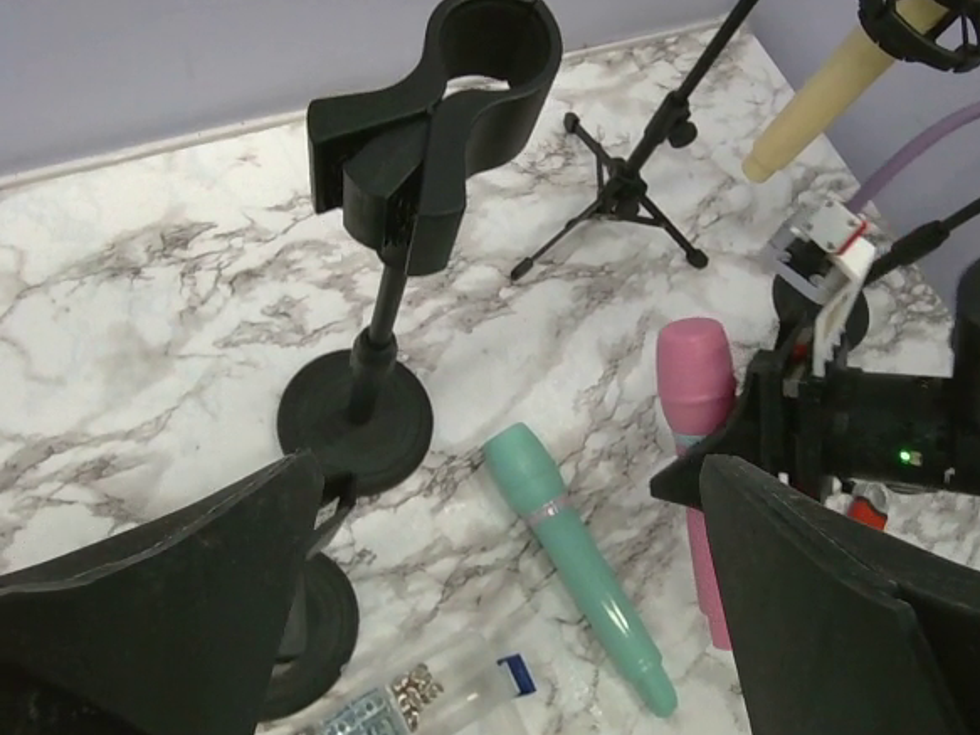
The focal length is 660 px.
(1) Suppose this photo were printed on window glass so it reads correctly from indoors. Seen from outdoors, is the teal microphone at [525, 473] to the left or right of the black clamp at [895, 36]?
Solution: right
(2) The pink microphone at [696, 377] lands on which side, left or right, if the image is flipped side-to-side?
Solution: left
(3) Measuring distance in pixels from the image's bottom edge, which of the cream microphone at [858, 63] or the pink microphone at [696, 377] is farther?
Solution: the cream microphone
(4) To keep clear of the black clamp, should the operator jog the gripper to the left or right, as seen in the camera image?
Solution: left
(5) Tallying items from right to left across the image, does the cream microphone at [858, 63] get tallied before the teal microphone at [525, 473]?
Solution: yes
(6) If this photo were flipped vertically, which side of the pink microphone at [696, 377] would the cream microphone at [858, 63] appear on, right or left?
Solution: right
